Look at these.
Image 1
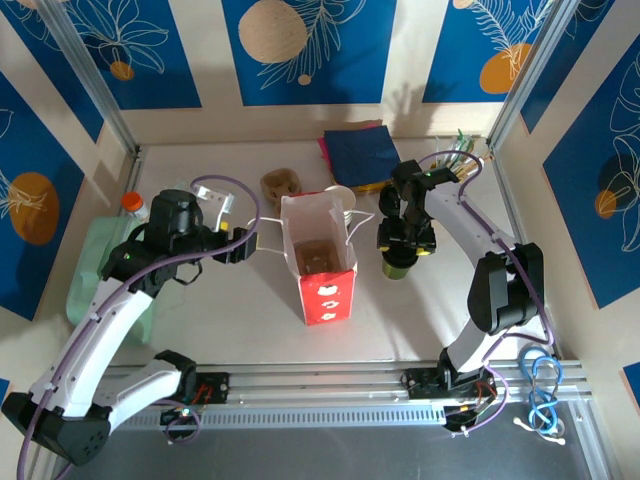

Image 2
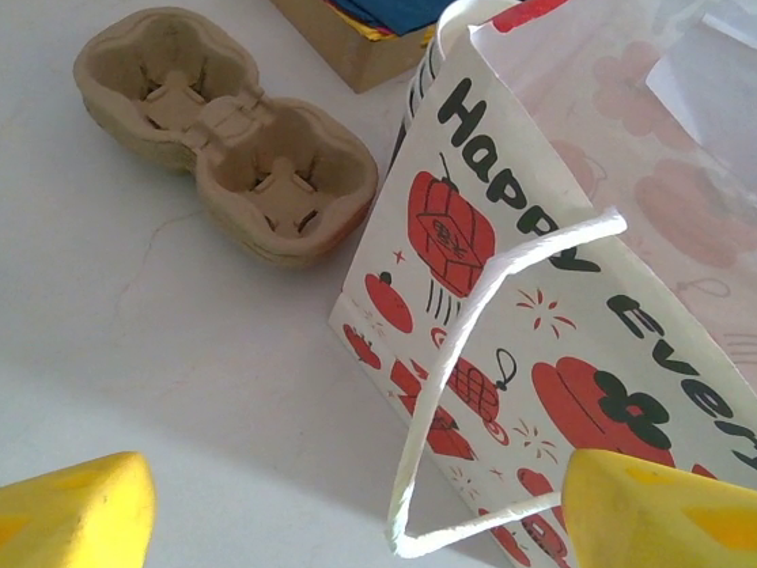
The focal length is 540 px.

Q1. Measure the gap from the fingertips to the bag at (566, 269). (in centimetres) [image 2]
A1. about 9.6cm

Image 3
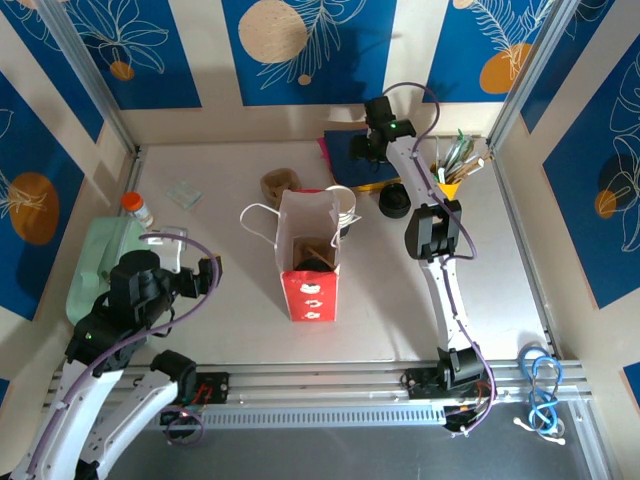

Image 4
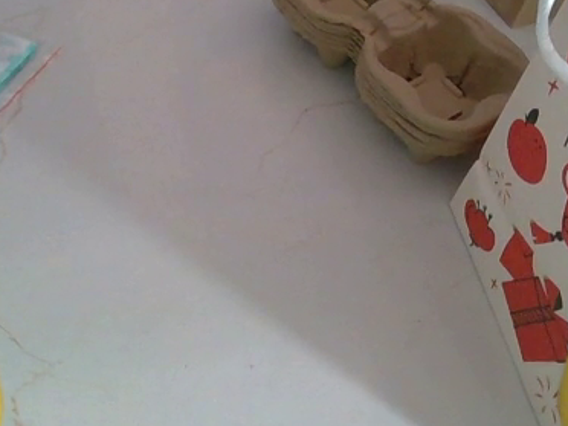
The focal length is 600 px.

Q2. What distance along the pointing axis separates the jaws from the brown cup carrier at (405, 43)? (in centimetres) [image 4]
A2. about 34.7cm

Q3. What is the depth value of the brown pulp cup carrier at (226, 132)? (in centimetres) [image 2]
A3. about 34.3cm

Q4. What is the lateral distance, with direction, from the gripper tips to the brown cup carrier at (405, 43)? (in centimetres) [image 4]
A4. right by 9.2cm

